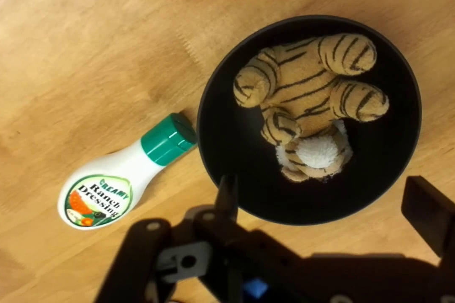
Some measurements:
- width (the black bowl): 16.5 cm.
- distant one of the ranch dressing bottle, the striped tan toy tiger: The ranch dressing bottle.
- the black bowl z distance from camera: 27.9 cm.
